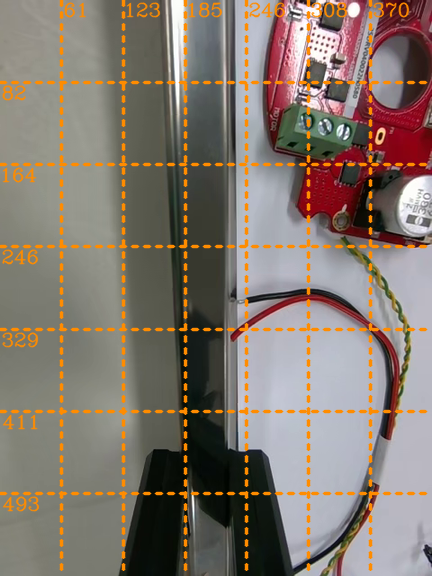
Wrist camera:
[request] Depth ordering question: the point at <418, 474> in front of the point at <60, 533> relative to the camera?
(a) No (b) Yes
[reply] a
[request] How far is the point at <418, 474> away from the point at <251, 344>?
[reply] 5 inches
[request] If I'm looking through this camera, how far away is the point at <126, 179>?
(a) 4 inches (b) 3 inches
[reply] a
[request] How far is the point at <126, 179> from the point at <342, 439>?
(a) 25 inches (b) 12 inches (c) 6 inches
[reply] c
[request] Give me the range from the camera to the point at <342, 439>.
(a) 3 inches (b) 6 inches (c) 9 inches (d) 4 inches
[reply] b
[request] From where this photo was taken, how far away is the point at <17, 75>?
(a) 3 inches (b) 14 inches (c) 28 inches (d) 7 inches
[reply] a
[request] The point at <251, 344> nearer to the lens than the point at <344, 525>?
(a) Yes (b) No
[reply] a
